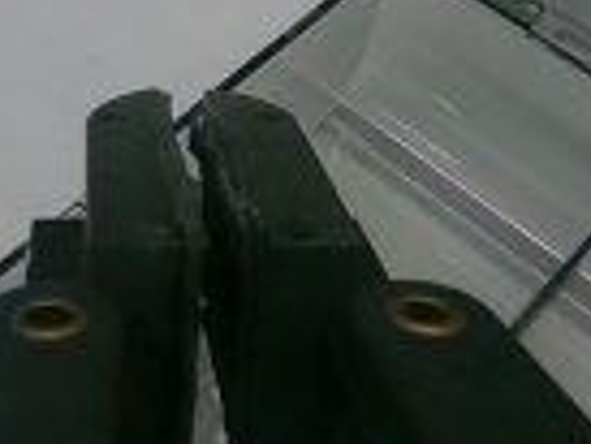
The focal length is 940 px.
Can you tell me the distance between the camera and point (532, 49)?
18.9 centimetres

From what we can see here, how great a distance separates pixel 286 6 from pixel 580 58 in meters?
0.08

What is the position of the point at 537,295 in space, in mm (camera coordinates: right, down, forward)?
(46, 14, 202)

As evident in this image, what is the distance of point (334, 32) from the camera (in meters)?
0.19

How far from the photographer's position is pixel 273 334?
0.08m

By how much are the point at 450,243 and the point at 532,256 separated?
16 millimetres

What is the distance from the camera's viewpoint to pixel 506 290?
0.20m

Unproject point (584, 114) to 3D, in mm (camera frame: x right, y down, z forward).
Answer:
(54, -21, 193)

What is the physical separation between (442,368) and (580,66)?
129 mm

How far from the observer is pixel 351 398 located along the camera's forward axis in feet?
0.23

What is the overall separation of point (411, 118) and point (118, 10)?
0.08m

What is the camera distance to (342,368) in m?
0.07

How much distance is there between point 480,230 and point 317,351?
0.14 m

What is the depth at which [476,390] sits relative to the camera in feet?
0.22

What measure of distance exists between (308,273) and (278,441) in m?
0.01

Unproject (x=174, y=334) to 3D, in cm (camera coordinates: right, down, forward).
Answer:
(-1.0, 0.9, 7.8)

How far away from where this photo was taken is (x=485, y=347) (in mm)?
71

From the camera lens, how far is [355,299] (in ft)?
0.24
